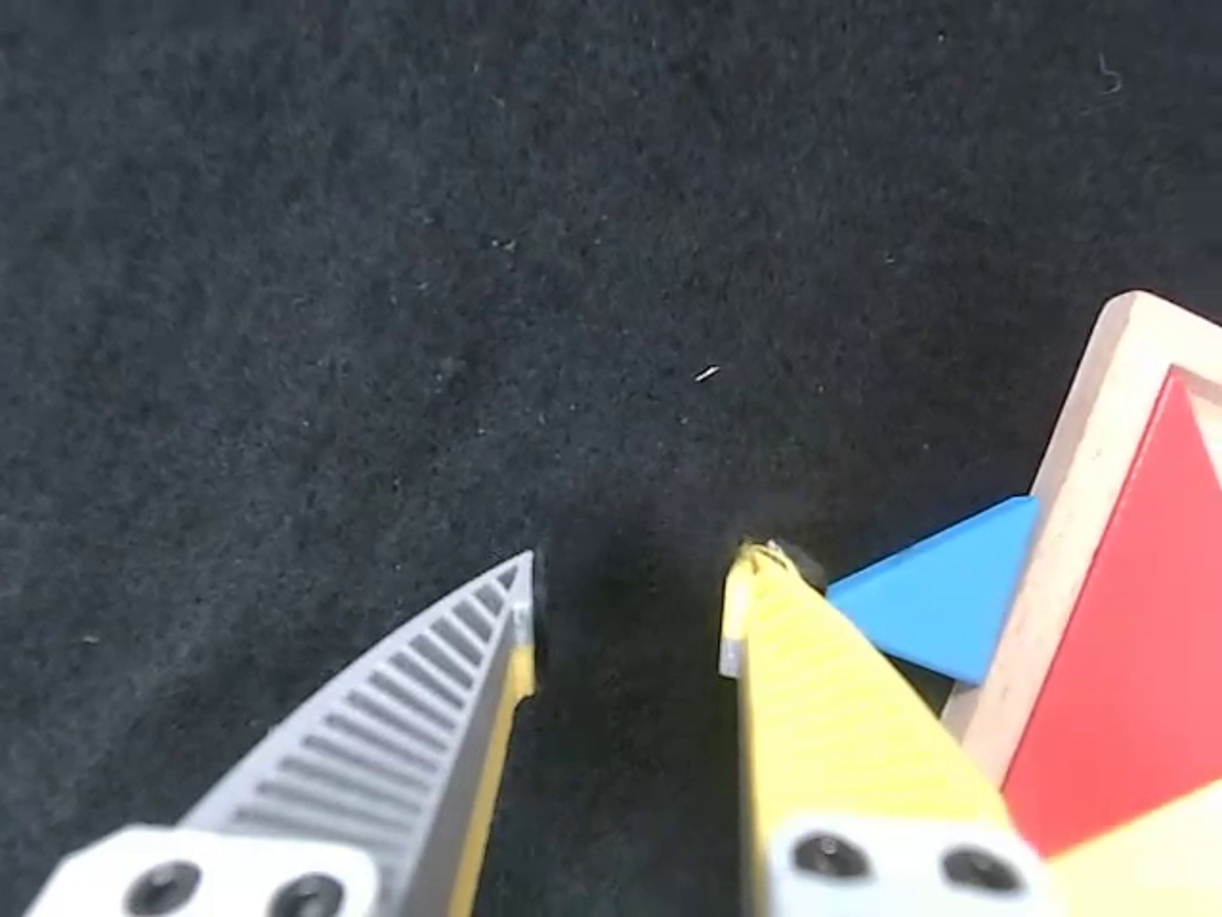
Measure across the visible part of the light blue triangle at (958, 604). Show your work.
Actual size ≈ 2.4 cm
Edges: (927, 537), (988, 666)
Apparent size = √((988 - 927)² + (666 - 537)²) = 143 px
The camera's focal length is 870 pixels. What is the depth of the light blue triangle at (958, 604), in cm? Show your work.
Distance from the camera = focal length × actual size / apparent size = 870 × 2.4 / 143 = 14.6 cm
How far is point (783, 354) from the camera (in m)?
0.150
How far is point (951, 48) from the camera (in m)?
0.155
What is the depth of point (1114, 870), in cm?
14.7
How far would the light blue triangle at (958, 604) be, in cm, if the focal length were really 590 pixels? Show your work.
Distance from the camera = focal length × actual size / apparent size = 590 × 2.4 / 143 = 9.9 cm
